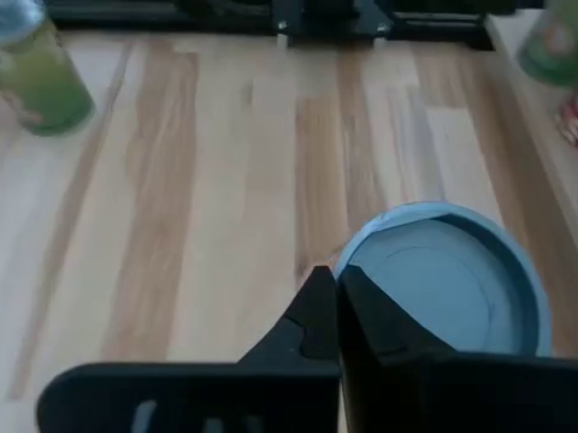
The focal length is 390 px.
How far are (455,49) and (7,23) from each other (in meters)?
0.43

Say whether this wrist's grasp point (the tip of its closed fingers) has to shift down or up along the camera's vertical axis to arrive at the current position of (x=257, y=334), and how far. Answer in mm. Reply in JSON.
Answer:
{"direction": "down", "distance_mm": 65}

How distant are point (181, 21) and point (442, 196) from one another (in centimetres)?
33.5

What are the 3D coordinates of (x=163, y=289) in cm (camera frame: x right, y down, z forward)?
(-9.4, 5.4, 29.1)

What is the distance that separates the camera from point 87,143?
14.18 inches

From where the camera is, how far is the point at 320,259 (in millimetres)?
308

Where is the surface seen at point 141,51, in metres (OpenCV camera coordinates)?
(-0.162, -0.181, 0.427)

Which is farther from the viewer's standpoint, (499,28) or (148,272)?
(499,28)

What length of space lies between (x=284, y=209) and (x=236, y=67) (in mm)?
183

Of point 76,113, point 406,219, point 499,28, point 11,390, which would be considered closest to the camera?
point 406,219

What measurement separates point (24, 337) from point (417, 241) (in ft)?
0.92

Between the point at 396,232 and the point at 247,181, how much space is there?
237mm

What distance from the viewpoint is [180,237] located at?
12.35 inches

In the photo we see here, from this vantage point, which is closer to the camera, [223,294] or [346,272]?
[346,272]

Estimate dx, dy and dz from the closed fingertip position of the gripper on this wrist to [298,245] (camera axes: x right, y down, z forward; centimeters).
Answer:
(-0.3, 0.4, 20.4)

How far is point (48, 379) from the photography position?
257mm

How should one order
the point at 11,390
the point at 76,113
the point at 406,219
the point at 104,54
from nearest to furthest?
1. the point at 406,219
2. the point at 11,390
3. the point at 76,113
4. the point at 104,54

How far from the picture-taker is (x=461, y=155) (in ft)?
1.20

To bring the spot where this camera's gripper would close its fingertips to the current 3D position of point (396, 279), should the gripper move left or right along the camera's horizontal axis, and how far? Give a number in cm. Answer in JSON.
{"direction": "right", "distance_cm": 2.2}

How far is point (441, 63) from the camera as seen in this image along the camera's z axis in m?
0.43

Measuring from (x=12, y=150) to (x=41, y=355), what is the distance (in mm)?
197

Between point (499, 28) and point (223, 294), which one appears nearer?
point (223, 294)

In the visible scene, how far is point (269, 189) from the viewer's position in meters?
0.34

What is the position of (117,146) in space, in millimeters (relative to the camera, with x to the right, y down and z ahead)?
(-158, -65, 360)

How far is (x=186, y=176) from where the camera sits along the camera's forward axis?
1.130 feet

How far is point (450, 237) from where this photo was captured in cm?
12.2

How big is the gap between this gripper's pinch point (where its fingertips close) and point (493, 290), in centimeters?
5.4
